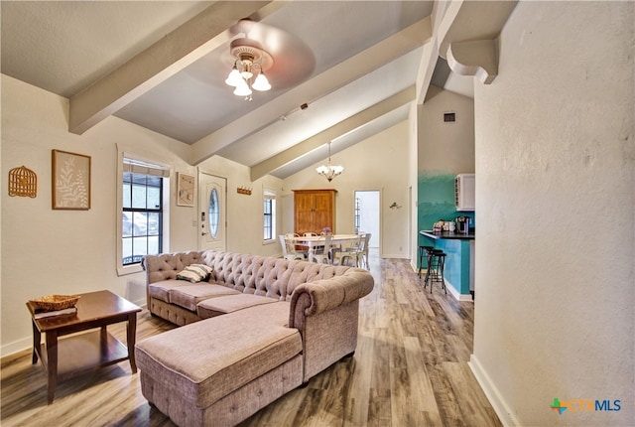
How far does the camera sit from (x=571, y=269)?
1.11 m

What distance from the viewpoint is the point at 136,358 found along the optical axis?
176 cm

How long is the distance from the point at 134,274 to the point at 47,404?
6.86ft

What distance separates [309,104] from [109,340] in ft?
12.9

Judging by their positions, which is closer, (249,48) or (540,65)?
(540,65)

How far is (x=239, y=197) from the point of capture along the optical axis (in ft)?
21.0

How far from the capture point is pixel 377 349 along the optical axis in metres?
2.66

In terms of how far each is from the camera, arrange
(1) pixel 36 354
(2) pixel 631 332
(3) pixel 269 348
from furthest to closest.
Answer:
1. (1) pixel 36 354
2. (3) pixel 269 348
3. (2) pixel 631 332

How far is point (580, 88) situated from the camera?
3.49 feet

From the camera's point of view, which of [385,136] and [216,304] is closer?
[216,304]

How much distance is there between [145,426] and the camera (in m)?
1.67

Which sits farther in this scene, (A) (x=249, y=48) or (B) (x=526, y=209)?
(A) (x=249, y=48)

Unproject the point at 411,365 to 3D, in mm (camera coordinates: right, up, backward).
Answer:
(751, -1221, -2350)

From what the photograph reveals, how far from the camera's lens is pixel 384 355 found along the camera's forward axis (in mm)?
2539

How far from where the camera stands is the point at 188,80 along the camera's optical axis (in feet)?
11.0

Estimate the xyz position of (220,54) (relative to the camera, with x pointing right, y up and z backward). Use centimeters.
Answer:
(-100, 164, -302)

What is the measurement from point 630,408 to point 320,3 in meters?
3.32

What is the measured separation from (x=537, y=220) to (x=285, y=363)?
161 centimetres

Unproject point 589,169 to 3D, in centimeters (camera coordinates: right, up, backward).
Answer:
(95, 15, -102)

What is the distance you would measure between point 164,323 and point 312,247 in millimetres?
2811

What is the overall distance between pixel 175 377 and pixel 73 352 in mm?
1443

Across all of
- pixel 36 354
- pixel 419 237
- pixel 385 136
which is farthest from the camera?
pixel 385 136

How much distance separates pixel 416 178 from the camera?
6.29 meters
